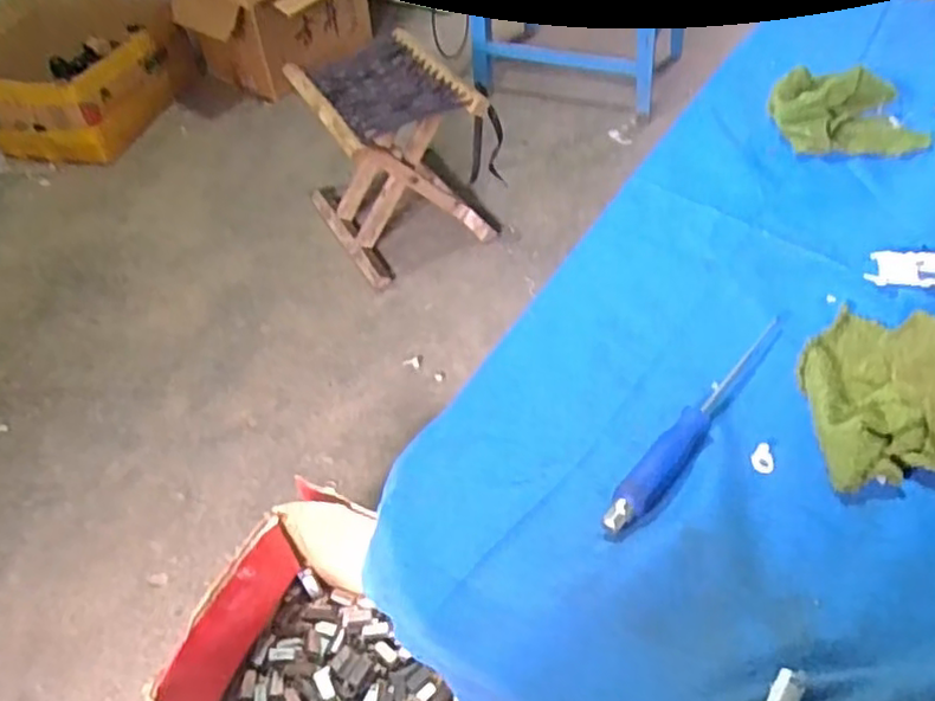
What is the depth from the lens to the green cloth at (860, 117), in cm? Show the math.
Edge pixels: (779, 132), (931, 136)
Real span across the line of sight ≈ 12.0 cm
Span in pixels = √((931 - 779)² + (136 - 132)²) = 152 px
Focal length ≈ 780 px
Depth = focal length · real span / span in pixels = 780 · 12.0 / 152 = 61.6 cm
